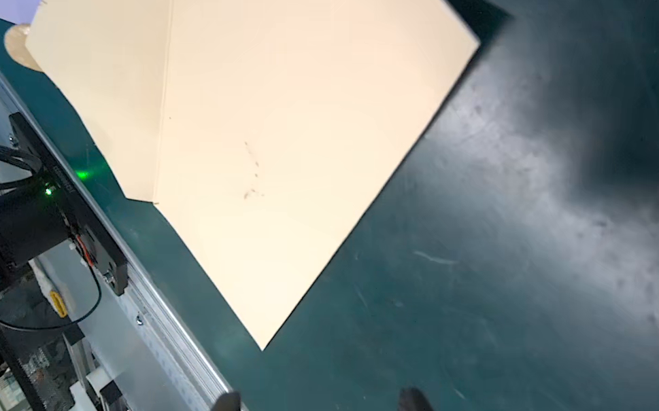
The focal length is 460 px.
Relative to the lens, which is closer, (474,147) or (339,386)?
(474,147)

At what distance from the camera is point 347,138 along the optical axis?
0.465ft

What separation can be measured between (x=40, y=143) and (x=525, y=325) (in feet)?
1.509

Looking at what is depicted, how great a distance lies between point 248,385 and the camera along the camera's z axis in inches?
12.47

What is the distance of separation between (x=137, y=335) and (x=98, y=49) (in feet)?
1.227

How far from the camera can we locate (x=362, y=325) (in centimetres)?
18.7

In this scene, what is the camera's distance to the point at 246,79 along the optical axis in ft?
0.533

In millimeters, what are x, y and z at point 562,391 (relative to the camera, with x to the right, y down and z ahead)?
(63, 47, 133)

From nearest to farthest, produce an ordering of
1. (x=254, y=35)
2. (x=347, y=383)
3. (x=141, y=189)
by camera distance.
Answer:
(x=254, y=35) < (x=347, y=383) < (x=141, y=189)

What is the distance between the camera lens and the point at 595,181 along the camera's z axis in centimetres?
9.9

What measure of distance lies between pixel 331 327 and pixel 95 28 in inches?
6.05

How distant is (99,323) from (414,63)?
2.102 ft

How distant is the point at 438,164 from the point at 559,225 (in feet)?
0.104

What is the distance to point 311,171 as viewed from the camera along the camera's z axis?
0.529 ft

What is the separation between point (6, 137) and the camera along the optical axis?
0.530m

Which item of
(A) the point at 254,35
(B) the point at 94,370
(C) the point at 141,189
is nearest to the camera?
(A) the point at 254,35

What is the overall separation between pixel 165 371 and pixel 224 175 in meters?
0.336

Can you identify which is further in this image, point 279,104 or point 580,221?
point 279,104

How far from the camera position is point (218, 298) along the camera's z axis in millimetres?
282

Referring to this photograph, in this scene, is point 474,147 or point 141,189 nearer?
point 474,147

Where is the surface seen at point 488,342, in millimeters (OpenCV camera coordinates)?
(47, 37, 143)

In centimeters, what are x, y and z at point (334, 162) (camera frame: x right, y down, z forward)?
(0.1, -1.4, 15.1)

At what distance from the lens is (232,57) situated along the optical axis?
0.162 meters
